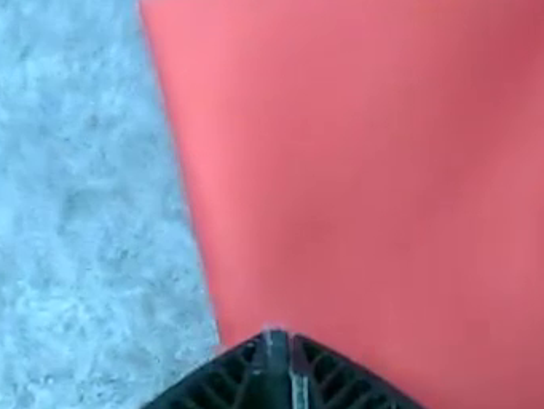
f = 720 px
(1) Estimate, in the real 3D scene, the distance from the surface at <388, 288> to the surface at <102, 197>. Report lengths in cm.
Solution: 6.5 cm
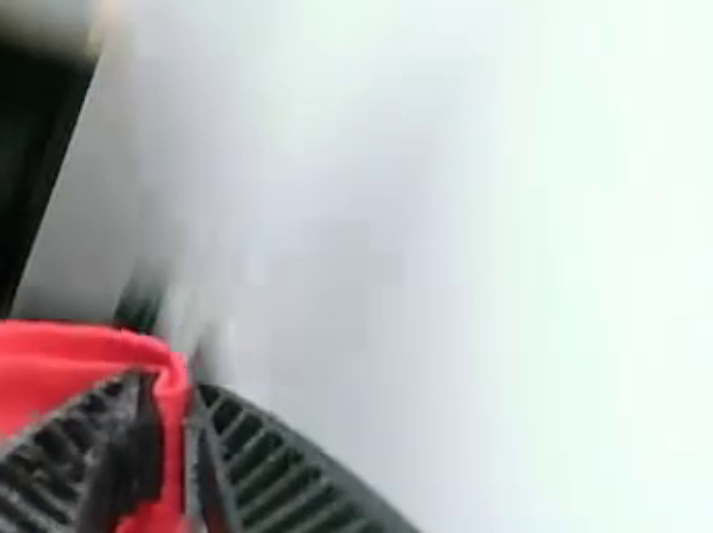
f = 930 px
(2) Estimate, in the real 3D scene, the distance from the surface at <404, 159> to the surface at <602, 105>. Report lengths in cm.
Solution: 23.8 cm
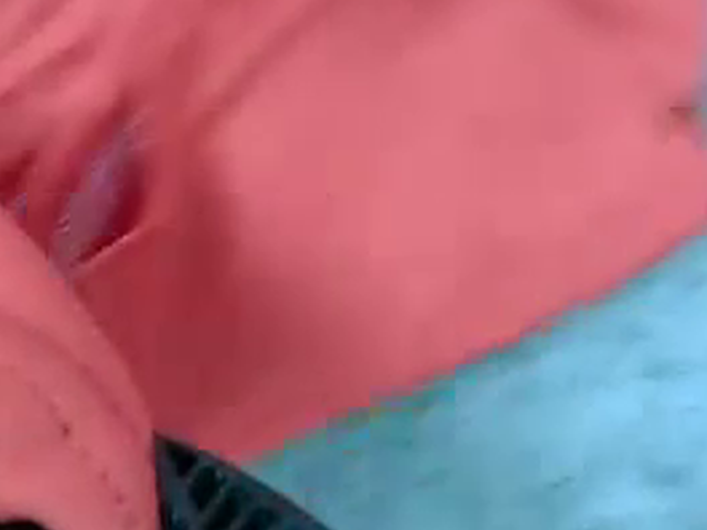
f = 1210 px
(3) Estimate, in the real 3D scene, the distance from the surface at <585, 100> to the surface at <400, 429>. Report lengths in cm.
Solution: 7.2 cm
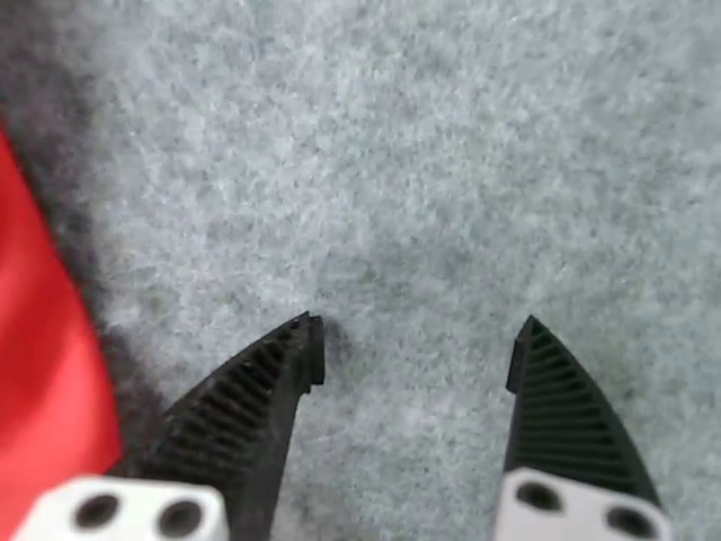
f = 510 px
(4) Estimate, in the real 3D scene, the distance from the surface at <391, 103> to the surface at <361, 126>. Report lengths in cm.
Solution: 0.8 cm
